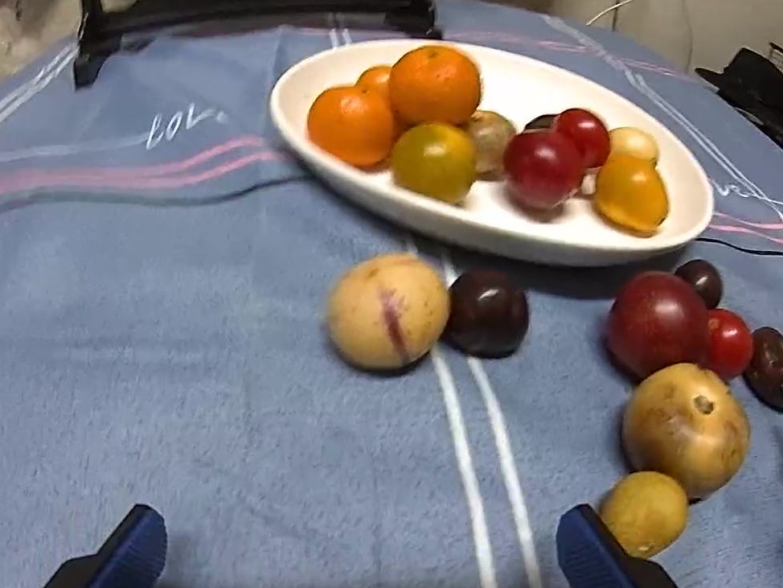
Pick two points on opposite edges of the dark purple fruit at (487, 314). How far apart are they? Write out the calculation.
Physical size ≈ 3.0 cm
Edge pixels: (483, 356), (493, 271)
Apparent size = √((493 − 483)² + (356 − 271)²) = 86 px
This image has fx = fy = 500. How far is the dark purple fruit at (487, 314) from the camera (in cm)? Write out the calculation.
Depth = focal length × physical size ÷ apparent size = 500 × 3.0 ÷ 86 = 17.4 cm
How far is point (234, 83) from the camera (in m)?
0.307
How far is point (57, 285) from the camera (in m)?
0.180
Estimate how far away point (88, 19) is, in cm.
33.8
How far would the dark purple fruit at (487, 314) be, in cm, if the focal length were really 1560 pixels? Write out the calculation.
Depth = focal length × physical size ÷ apparent size = 1560 × 3.0 ÷ 86 = 54.4 cm
